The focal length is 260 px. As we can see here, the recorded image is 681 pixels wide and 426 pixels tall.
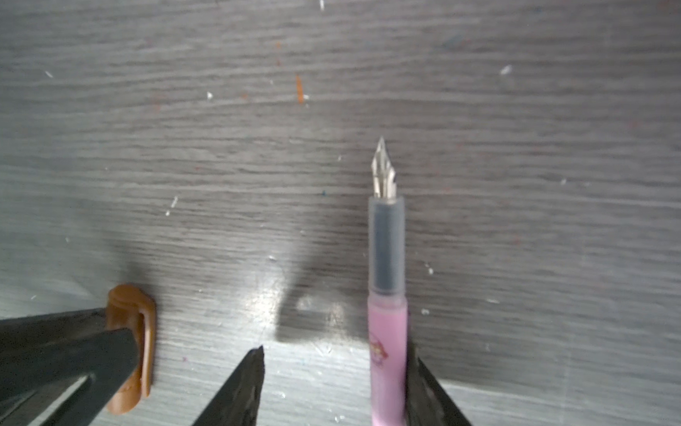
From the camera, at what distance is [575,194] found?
0.247 ft

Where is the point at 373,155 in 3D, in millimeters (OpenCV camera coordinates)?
(10, -17, 82)

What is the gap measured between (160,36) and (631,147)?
0.142 m

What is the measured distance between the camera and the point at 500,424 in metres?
0.096

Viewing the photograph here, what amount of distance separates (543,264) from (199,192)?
4.61 inches

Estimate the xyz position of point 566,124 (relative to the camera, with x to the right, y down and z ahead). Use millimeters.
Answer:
(61, -22, 72)

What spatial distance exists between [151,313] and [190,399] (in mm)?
45

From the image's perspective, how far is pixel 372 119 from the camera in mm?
79

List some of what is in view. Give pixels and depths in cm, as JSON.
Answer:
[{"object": "pink pen", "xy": [387, 341], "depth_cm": 8.2}]

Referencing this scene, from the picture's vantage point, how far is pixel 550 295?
8.3 cm

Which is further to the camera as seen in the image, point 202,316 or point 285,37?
point 202,316

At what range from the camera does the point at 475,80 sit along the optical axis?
0.239ft

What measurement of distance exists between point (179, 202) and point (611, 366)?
0.512ft

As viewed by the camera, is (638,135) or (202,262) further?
(202,262)

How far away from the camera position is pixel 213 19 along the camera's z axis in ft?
0.262

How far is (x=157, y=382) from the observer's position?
12.2cm

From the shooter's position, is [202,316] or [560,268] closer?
[560,268]

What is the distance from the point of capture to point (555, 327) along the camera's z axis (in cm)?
8.5
